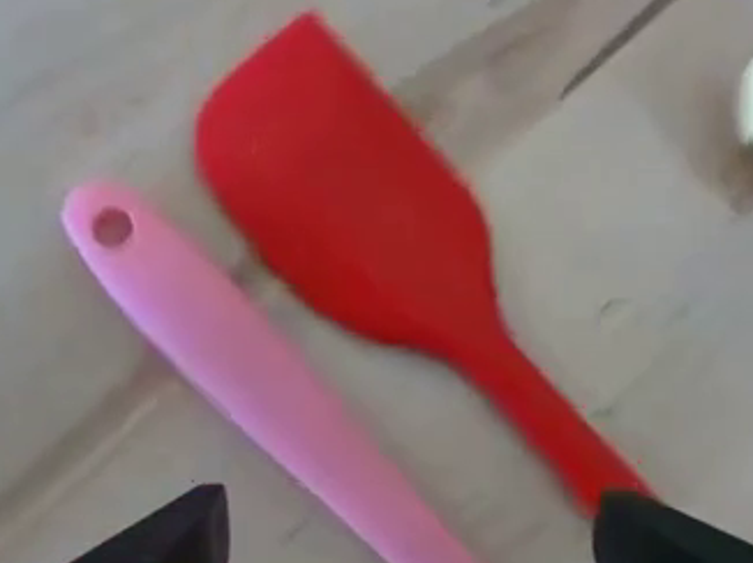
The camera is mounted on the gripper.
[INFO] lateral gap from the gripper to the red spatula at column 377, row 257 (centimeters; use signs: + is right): -0.5
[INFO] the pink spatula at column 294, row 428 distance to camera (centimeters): 14.0
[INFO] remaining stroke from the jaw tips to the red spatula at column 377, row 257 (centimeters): 4.2
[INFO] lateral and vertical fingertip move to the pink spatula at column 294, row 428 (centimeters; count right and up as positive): [-2.0, 0.1]
